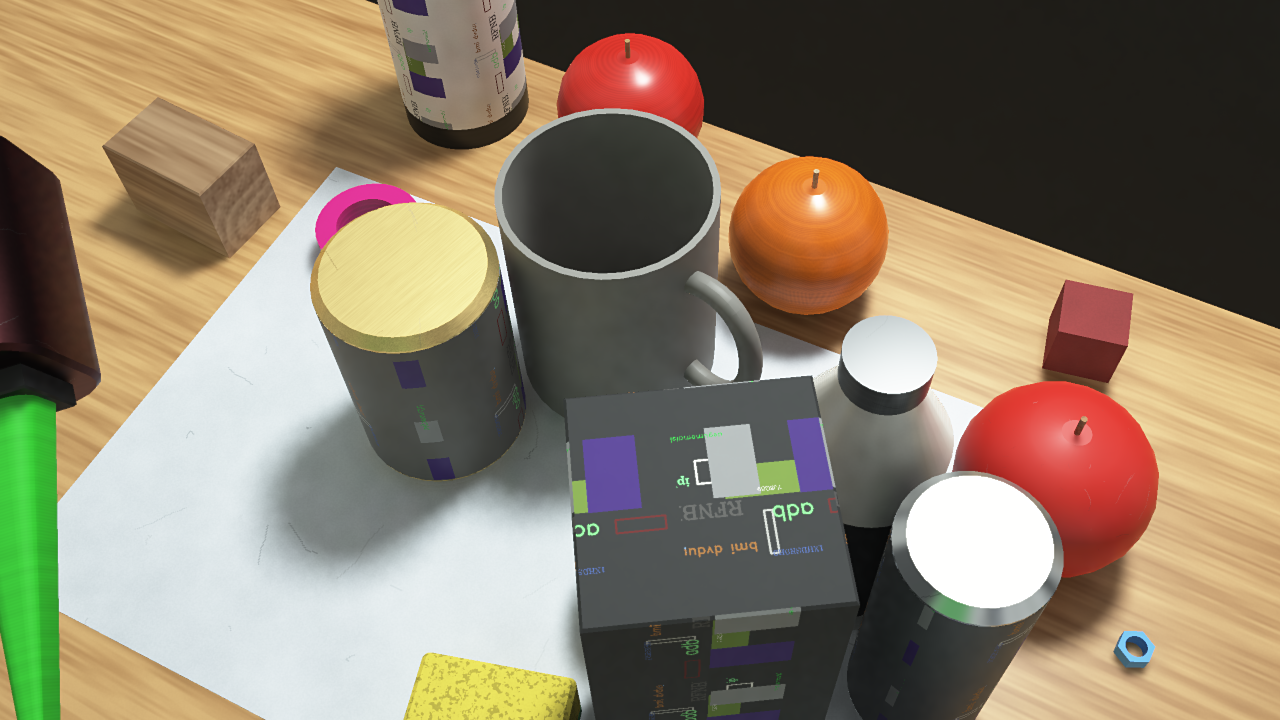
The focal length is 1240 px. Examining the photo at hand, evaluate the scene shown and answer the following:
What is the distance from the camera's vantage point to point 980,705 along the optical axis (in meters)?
0.450

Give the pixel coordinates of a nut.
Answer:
(1138, 640)

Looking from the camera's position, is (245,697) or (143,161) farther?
(143,161)

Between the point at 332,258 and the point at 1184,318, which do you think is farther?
the point at 1184,318

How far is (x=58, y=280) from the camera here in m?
0.291

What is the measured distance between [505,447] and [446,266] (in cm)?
10.5

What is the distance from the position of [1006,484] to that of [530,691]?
19.2 cm

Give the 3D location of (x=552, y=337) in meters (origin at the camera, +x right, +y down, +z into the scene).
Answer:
(-0.036, -0.009, 0.515)

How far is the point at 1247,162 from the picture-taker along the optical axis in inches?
32.92

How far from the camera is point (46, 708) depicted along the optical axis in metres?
0.265

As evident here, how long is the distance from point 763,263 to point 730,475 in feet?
0.842

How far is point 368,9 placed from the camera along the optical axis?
0.731 metres

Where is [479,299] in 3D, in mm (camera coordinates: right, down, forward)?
(-61, -23, 472)

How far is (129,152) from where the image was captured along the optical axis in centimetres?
60.4

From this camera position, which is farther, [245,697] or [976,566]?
[245,697]

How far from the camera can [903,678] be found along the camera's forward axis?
1.399ft

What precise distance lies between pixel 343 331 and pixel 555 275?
83mm

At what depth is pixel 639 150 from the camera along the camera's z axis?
21.06 inches

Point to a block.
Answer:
(193, 176)
